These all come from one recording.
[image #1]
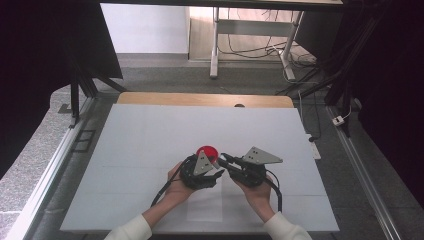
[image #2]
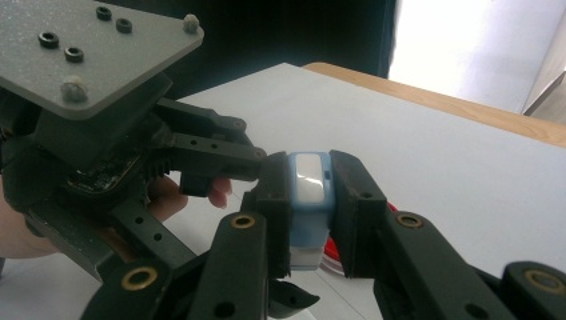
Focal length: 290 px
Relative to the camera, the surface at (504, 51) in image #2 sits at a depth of 52.3 inches.
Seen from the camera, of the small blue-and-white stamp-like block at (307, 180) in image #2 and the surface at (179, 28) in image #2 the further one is the small blue-and-white stamp-like block at (307, 180) in image #2.
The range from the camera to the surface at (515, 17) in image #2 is 48.9 inches.
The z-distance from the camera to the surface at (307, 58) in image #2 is 59.0 inches.
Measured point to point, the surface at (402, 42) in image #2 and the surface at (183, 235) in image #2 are 66.1 inches apart.
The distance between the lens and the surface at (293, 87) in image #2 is 20.2 inches.
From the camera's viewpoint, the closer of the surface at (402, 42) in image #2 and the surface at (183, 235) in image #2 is the surface at (183, 235) in image #2.
